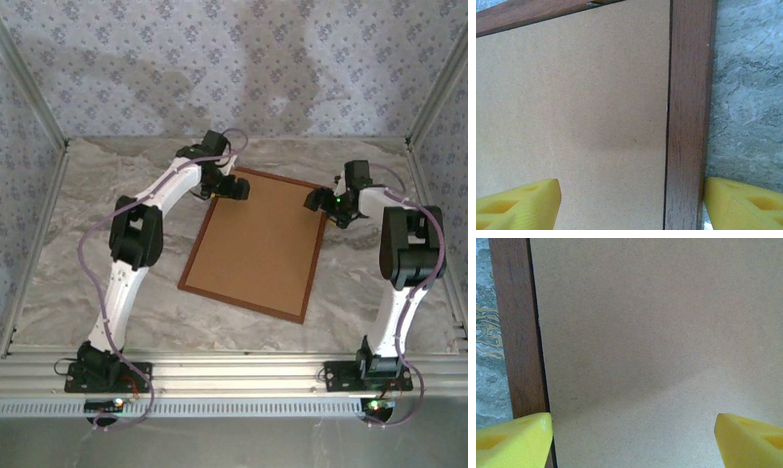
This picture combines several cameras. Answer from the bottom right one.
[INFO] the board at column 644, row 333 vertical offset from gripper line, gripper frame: Up: 0.031 metres.
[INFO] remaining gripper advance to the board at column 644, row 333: 0.045 metres.
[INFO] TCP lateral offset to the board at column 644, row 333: Right: 0.006 metres.
